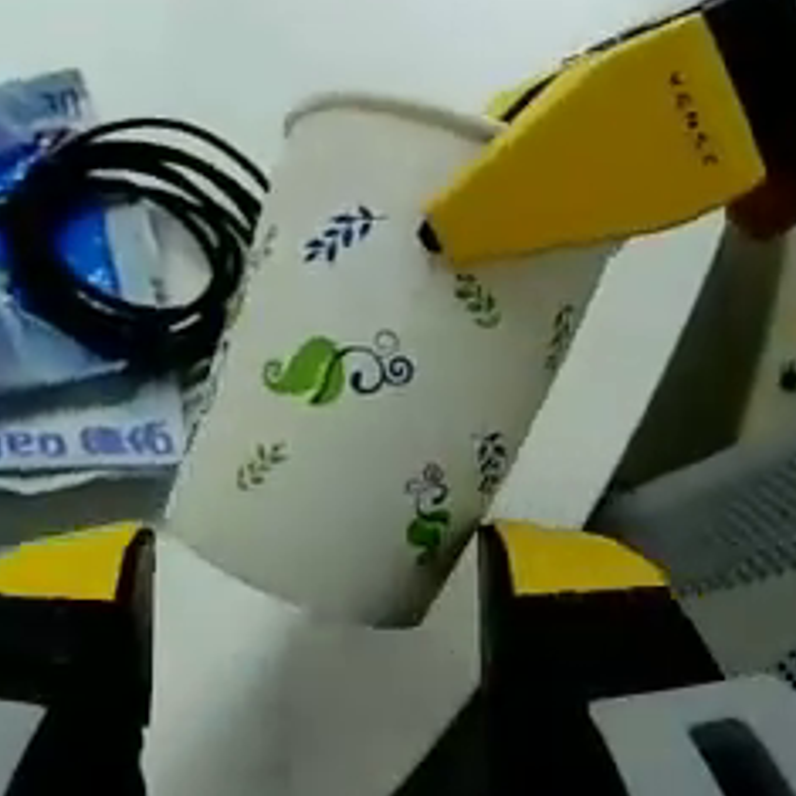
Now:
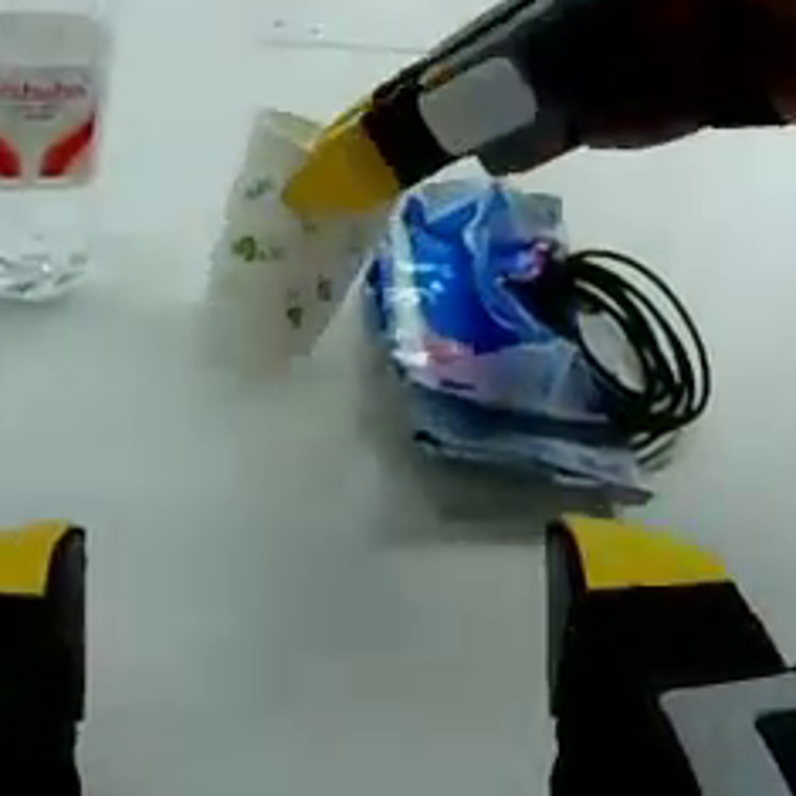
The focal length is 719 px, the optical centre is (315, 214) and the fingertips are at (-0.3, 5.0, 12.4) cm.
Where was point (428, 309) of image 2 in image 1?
out of view
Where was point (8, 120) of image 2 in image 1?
out of view
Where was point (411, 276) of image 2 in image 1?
out of view
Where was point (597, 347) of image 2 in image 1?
[125, 255]
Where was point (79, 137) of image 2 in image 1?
out of view
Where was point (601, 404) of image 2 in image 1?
[105, 346]
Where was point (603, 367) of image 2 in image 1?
[116, 288]
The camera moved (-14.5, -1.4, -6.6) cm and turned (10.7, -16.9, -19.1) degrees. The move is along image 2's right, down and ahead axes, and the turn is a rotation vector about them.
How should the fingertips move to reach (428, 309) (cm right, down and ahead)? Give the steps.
Match in image 1: out of view, so can't triangulate
Depth ≈ 32.1 cm
Right of the camera = (x - centre x) * depth / focal length = (428 - 315) * 32.1 / 719 = 5.0 cm
Down from the camera = (y - centre y) * depth / focal length = (309 - 214) * 32.1 / 719 = 4.2 cm
Offset = (right, down, depth) - fingertips = (5.0, 4.2, 32.1) - (-0.3, 5.0, 12.4) = (5.3, -0.8, 19.7) cm
Would the fingertips close on that exact spot? no
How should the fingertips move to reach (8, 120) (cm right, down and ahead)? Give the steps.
Match in image 1: out of view, so can't triangulate
Depth ≈ 23.7 cm
Right of the camera ≈ -10.9 cm
Down from the camera ≈ -3.3 cm
Offset = (right, down, depth) - fingertips = (-10.9, -3.3, 23.7) - (-0.3, 5.0, 12.4) = (-10.6, -8.3, 11.3) cm
Would the fingertips close on that exact spot? no
